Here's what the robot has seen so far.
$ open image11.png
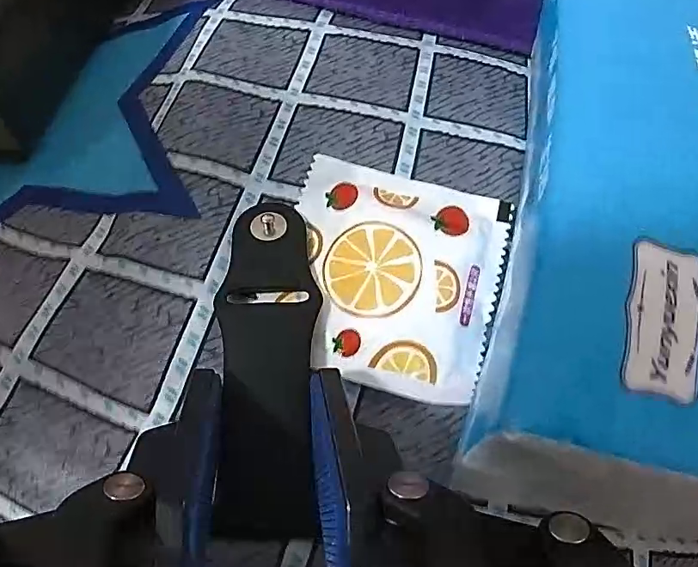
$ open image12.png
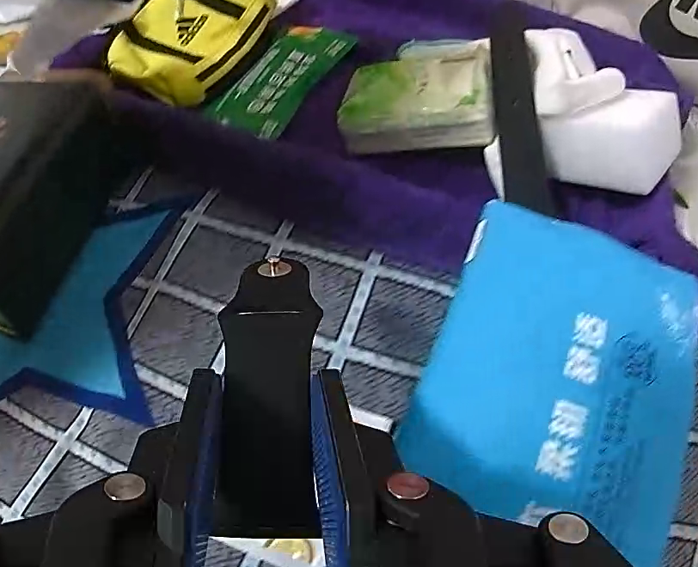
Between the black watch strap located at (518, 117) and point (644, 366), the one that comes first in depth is point (644, 366).
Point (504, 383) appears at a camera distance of 5.5 inches.
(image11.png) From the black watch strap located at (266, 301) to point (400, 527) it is 2.9 inches.
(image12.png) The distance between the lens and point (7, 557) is 2.4 inches.
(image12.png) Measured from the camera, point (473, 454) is 5.1 inches away.
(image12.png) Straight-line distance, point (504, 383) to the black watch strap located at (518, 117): 5.5 inches.
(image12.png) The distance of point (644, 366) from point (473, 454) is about 2.3 inches.
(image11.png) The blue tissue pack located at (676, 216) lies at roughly 3.4 inches from the camera.
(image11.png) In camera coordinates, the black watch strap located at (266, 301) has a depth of 5.4 inches.
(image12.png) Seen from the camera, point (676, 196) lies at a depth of 10.2 inches.
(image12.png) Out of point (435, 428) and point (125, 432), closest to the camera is point (435, 428).
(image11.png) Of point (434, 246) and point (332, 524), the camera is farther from point (434, 246).
